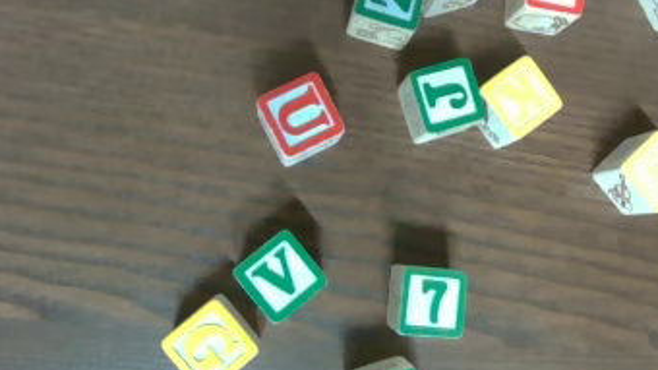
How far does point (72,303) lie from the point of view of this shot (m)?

0.293 meters

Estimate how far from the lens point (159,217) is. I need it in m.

0.300 meters

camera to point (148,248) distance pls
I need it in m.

0.298 meters

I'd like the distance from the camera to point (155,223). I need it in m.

0.300 meters

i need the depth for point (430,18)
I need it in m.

0.320 meters

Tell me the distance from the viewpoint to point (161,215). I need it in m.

0.300 meters

